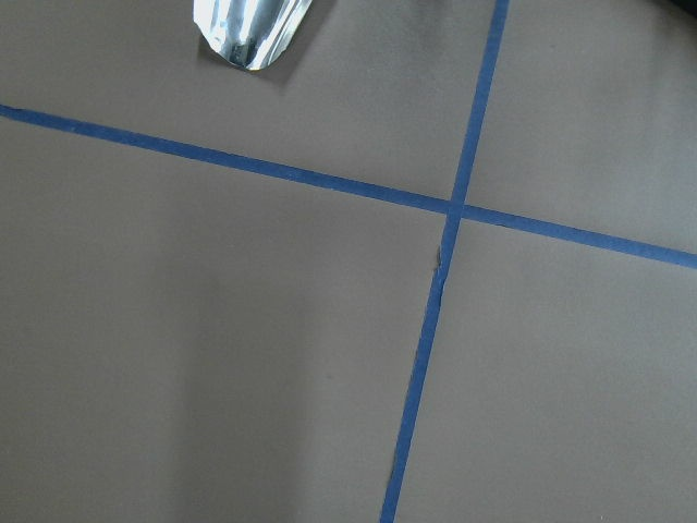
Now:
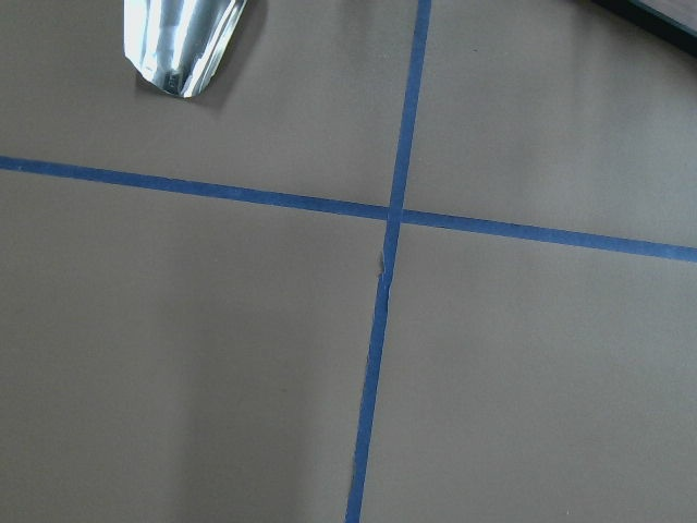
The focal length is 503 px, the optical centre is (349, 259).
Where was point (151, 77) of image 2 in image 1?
[219, 48]
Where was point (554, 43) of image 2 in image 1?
[634, 45]
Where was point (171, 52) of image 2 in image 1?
[240, 21]
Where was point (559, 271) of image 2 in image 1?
[616, 280]
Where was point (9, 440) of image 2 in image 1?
[48, 406]
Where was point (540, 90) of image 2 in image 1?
[615, 94]
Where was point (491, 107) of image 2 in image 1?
[563, 106]
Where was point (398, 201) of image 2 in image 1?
[460, 195]
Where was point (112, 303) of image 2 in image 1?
[162, 276]
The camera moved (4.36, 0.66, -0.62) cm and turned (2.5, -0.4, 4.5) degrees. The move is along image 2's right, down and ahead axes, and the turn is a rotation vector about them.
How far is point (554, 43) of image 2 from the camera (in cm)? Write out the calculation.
Same point in image 1: (634, 45)
Lens distortion: small
Without the rotation = (634, 45) rotated by (-2.5, 0.4, -4.5) degrees = (617, 48)
Parallax in x = 617 - 554 = 63 px
Pixels from centre = 617 - 349 = 268 px
Depth = (focal length * move right - pixels from centre * move ahead) / parallax = (503 * 4.36 - 268 * (-0.62)) / 63 = (2193.08 - (-166.16)) / 63 = 2359.24 / 63 = 37.4 cm
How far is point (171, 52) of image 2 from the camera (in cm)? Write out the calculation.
Same point in image 1: (240, 21)
Lens distortion: small
Without the rotation = (240, 21) rotated by (-2.5, 0.4, -4.5) degrees = (229, 57)
Parallax in x = 229 - 171 = 58 px
Pixels from centre = 229 - 349 = -120 px
Depth = (focal length * move right - pixels from centre * move ahead) / parallax = (503 * 4.36 - (-120) * (-0.62)) / 58 = (2193.08 - 74.4) / 58 = 2118.68 / 58 = 36.5 cm
